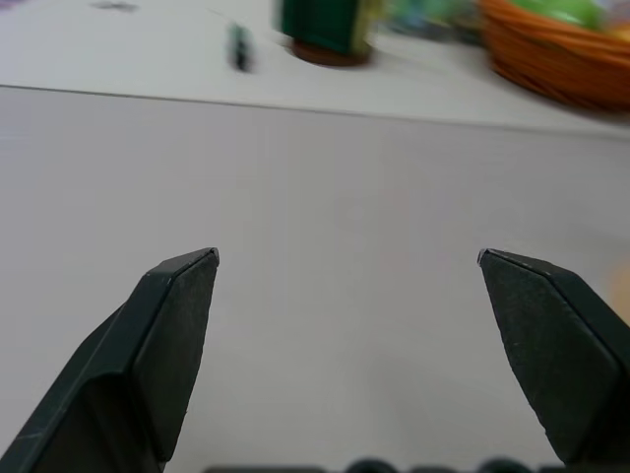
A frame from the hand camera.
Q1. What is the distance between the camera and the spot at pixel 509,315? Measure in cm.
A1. The depth is 8.9 cm.

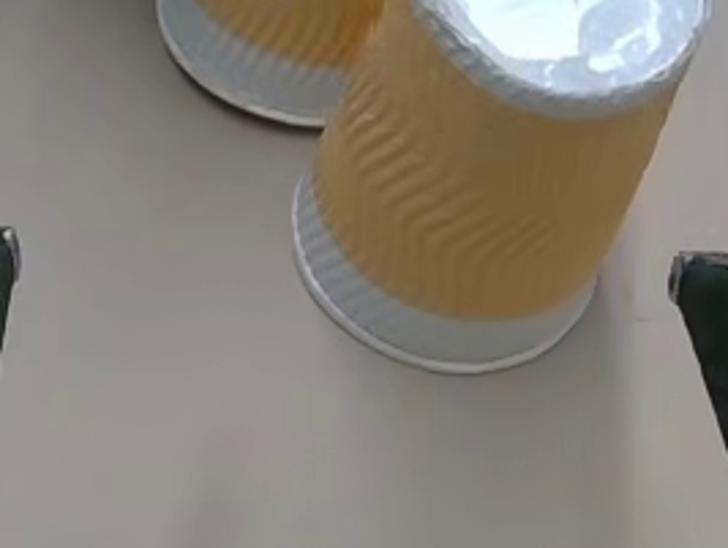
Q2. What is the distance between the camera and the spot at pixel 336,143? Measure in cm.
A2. The depth is 22.3 cm.

